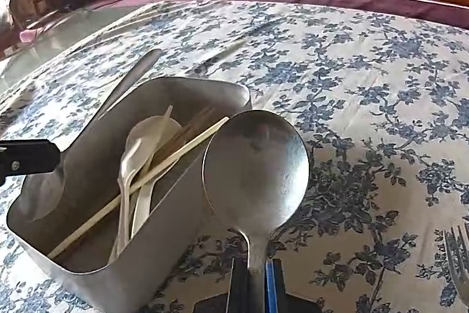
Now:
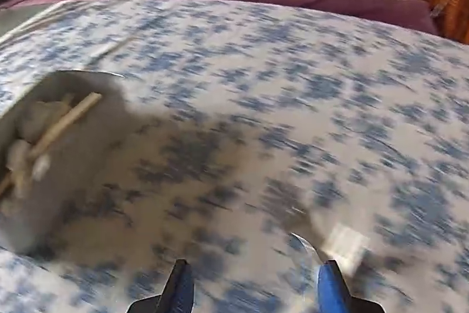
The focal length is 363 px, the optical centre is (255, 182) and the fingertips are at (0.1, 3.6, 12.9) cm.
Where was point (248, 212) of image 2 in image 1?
[421, 276]
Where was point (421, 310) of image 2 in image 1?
out of view
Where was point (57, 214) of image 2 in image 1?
[169, 265]
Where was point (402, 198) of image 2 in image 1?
out of view
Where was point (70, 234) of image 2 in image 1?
[185, 294]
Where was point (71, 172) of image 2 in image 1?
[187, 209]
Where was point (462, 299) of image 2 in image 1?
out of view
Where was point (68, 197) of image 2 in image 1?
[183, 242]
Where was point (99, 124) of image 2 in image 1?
[219, 147]
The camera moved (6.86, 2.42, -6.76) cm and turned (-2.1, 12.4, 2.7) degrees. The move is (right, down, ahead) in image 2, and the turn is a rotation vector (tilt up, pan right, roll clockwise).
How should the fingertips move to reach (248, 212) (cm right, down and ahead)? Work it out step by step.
Match in image 1: (421, 276)
Lens distortion: too large to triangulate
Estimated depth ≈ 30.0 cm
Right of the camera = (x − centre x) × depth / focal length = (248 − 255) × 30.0 / 363 = -0.6 cm
Down from the camera = (y − centre y) × depth / focal length = (212 − 182) × 30.0 / 363 = 2.5 cm
Offset = (right, down, depth) − fingertips = (-0.6, 2.5, 30.0) − (0.1, 3.6, 12.9) = (-0.7, -1.1, 17.1) cm
Between the fingers? no
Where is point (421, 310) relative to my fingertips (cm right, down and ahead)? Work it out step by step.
Match in image 1: out of view, so can't triangulate
Estimated depth ≈ 23.5 cm
Right of the camera ≈ 12.2 cm
Down from the camera ≈ 9.4 cm
Offset = (right, down, depth) − fingertips = (12.2, 9.4, 23.5) − (0.1, 3.6, 12.9) = (12.1, 5.8, 10.6) cm
Between the fingers? no
